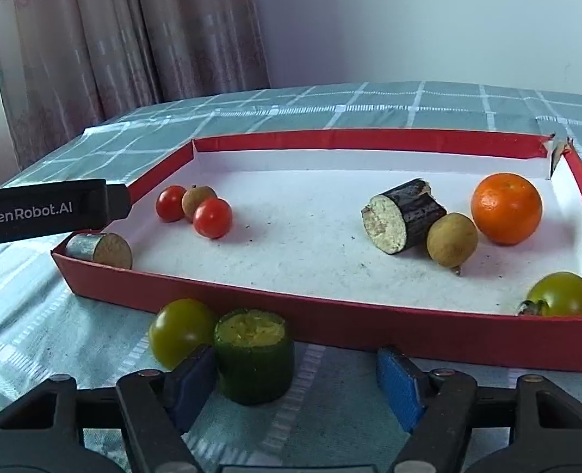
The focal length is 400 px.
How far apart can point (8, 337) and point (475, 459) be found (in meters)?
0.272

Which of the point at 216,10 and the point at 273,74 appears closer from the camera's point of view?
the point at 216,10

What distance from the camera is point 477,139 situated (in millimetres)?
282

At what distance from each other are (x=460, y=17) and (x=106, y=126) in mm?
913

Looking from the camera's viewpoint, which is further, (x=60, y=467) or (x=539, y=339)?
(x=539, y=339)

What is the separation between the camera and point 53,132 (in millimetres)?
904

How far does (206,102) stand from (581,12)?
0.921m

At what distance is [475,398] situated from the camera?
79 millimetres

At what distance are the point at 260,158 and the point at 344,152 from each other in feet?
0.249

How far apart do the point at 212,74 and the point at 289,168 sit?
1.054m

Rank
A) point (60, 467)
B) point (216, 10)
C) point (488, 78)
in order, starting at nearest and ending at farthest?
point (60, 467) < point (488, 78) < point (216, 10)

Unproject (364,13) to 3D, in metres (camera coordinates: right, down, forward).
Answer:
(0.215, -0.666, 1.069)

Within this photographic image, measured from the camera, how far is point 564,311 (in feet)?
0.437

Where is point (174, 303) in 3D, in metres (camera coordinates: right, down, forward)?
(-0.053, 0.030, 0.178)

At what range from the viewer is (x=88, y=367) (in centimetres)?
19.0

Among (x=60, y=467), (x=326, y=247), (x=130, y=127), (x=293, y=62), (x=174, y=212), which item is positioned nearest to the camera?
(x=60, y=467)

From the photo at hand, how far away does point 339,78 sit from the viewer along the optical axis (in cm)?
124.3

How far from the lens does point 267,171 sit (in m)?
0.355

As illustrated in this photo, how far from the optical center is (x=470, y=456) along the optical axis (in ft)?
0.368

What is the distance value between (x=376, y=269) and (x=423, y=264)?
0.088 feet

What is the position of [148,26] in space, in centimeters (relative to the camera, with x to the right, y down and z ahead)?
(-40.1, -59.4, 99.0)

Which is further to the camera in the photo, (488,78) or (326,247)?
(488,78)

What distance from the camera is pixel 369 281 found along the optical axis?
21.4cm
